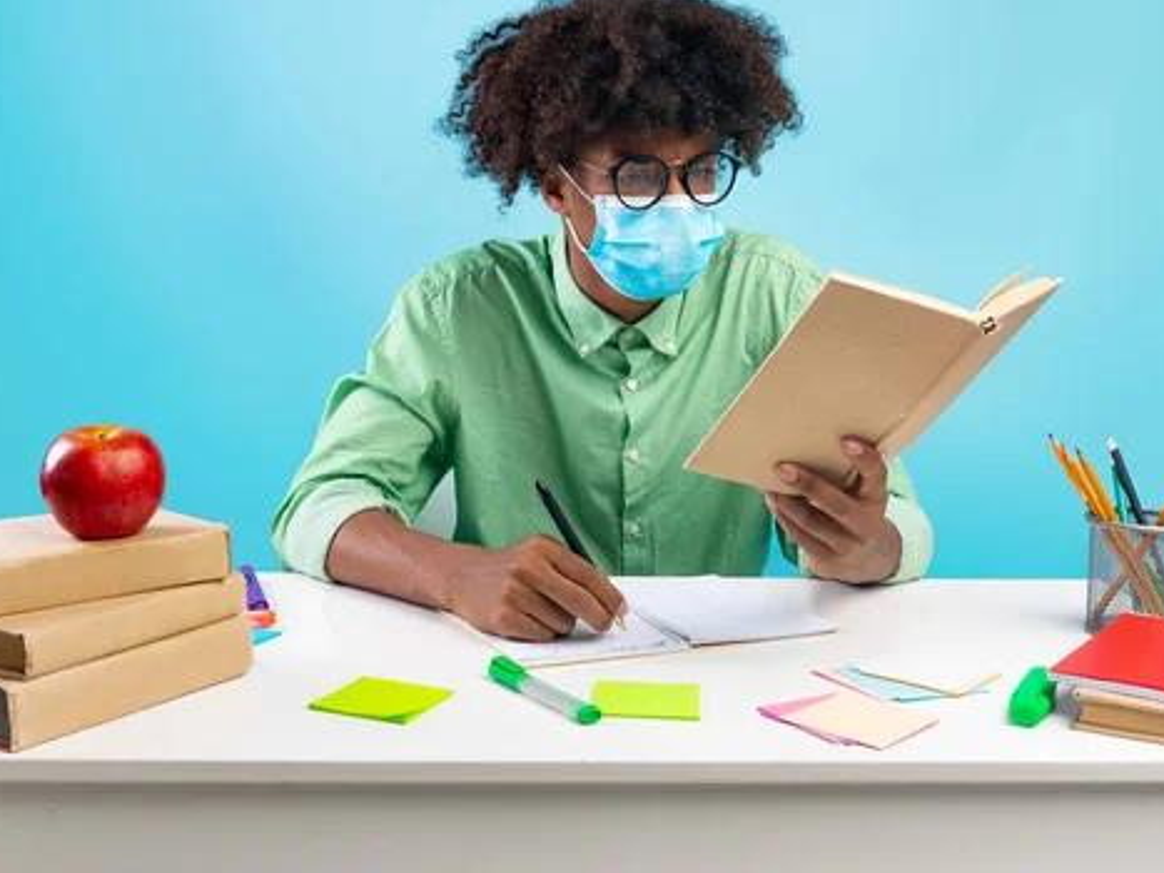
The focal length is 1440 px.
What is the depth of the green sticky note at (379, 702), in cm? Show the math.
Opposite edges: (308, 707), (451, 691)
Real size parallel to the image plane ~ 12.4 cm
Size in pixels = sqrt((451 - 308)**2 + (707 - 691)**2) = 144 px
Distance = focal length * real size / size in pixels = 1440 * 12.4 / 144 = 124.0 cm
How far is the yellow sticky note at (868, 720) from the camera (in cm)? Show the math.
Opposite edges: (781, 718), (936, 723)
Real size parallel to the image plane ~ 13.0 cm
Size in pixels = sqrt((936 - 781)**2 + (723 - 718)**2) = 155 px
Distance = focal length * real size / size in pixels = 1440 * 13.0 / 155 = 120.8 cm
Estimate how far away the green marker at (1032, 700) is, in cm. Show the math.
Opposite edges: (1033, 666), (1032, 727)
Real size parallel to the image plane ~ 5.1 cm
Size in pixels = sqrt((1033 - 1032)**2 + (727 - 666)**2) = 61 px
Distance = focal length * real size / size in pixels = 1440 * 5.1 / 61 = 120.4 cm
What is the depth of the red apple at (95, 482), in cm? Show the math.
Opposite edges: (39, 481), (166, 481)
Real size parallel to the image plane ~ 10.9 cm
Size in pixels = 166 - 39 = 127 px
Distance = focal length * real size / size in pixels = 1440 * 10.9 / 127 = 123.6 cm
